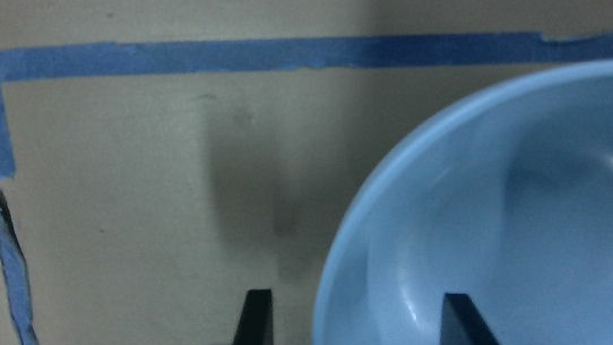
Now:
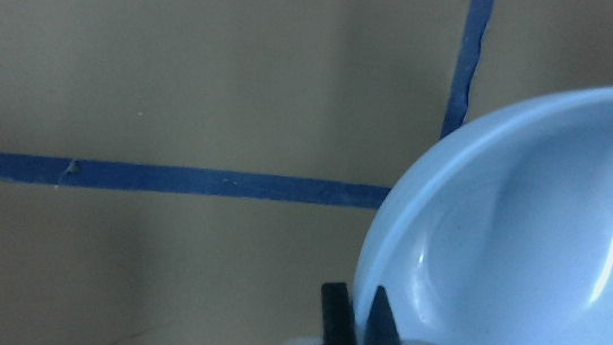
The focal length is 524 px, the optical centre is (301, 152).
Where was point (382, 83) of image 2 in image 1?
out of view
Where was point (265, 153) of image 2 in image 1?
out of view
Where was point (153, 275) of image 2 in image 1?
out of view
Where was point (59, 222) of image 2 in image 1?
out of view
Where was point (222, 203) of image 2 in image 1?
out of view
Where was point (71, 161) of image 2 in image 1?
out of view
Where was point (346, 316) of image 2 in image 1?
on the gripper
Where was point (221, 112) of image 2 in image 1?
out of view
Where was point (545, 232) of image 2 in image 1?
out of view
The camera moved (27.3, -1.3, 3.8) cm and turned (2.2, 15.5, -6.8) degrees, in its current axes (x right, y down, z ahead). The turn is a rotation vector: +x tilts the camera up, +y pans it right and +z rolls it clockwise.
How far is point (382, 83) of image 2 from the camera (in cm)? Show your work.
In image 1: out of view, so can't triangulate
Estimated depth ~ 20.2 cm
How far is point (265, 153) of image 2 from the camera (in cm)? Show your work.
In image 1: out of view, so can't triangulate
Estimated depth ~ 19.8 cm
